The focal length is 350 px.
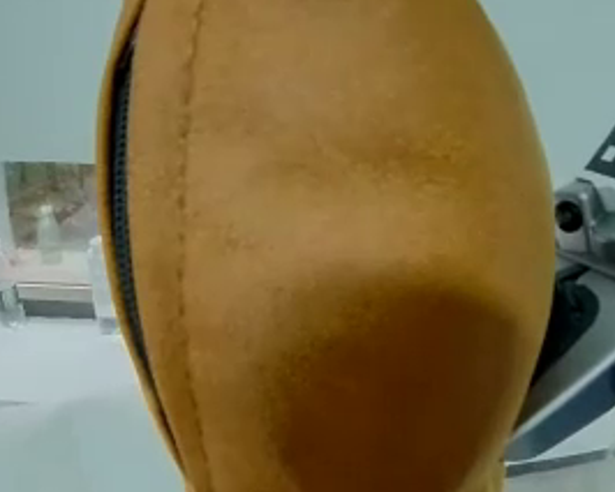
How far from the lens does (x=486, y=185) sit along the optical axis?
0.213 ft

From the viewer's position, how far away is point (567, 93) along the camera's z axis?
2.236 feet

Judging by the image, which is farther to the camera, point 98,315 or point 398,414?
point 98,315

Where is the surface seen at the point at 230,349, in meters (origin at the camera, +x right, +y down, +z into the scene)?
(-0.014, 0.018, 0.061)

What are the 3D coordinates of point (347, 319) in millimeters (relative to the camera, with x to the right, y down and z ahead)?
(7, 13, 60)

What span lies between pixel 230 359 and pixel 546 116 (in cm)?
89.4

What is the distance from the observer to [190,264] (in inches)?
2.44

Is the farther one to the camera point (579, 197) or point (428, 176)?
point (579, 197)

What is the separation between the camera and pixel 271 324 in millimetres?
60

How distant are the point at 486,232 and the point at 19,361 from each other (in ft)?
3.00

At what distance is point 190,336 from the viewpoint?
62mm

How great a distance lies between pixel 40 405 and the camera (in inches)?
16.88

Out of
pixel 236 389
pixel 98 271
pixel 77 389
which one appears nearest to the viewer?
pixel 236 389

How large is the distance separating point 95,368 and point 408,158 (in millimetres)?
809

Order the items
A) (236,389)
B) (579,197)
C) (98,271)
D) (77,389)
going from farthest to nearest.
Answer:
(98,271)
(77,389)
(579,197)
(236,389)

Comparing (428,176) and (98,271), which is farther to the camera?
(98,271)

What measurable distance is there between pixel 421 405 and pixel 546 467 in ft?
4.90

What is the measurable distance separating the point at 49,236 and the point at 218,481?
3.866ft

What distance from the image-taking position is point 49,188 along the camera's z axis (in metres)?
0.94

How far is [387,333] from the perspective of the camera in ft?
0.20

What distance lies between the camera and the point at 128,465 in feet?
1.47

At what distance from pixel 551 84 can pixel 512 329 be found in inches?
33.98

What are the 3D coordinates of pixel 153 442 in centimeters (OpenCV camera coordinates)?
(-26.2, 30.6, 48.6)
